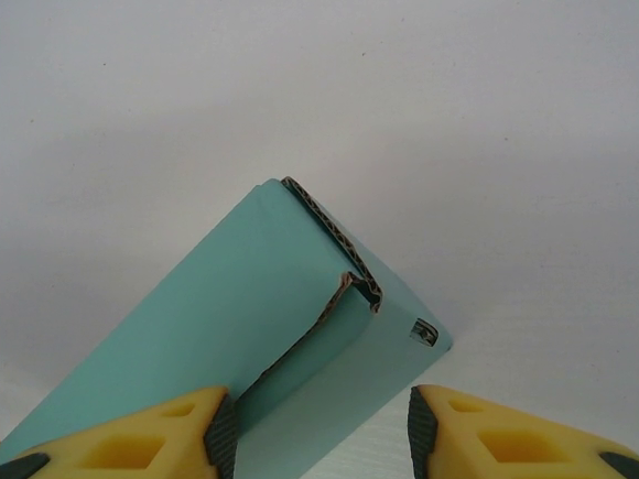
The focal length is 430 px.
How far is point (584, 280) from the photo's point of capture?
0.536ft

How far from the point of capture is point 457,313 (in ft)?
0.585

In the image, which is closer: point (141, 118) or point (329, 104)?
point (329, 104)

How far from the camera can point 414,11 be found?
238 millimetres

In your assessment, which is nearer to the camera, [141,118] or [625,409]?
[625,409]

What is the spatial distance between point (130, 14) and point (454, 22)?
0.275 metres

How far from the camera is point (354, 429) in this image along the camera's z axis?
0.587 ft

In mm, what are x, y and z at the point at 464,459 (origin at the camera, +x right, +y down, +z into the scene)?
(21, 32, 62)

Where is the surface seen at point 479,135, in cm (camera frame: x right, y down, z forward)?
(7.4, -4.8, 19.9)

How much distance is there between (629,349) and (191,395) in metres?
0.151

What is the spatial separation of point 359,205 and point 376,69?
8.0 centimetres

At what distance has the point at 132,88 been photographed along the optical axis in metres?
0.324

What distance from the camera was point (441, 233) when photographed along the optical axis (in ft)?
0.630

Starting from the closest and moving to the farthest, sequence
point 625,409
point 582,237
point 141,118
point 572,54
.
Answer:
point 625,409, point 582,237, point 572,54, point 141,118

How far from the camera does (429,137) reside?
21.0cm

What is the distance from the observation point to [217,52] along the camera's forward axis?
0.296 m

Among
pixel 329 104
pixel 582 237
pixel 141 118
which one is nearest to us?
pixel 582 237

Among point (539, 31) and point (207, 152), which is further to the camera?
point (207, 152)

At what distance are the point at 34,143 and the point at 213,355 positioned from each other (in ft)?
1.155

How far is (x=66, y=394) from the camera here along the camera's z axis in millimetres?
115

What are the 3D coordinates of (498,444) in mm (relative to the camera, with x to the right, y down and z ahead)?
(30, 34, 71)

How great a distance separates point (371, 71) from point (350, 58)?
17 millimetres

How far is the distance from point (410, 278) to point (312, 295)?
0.110 m
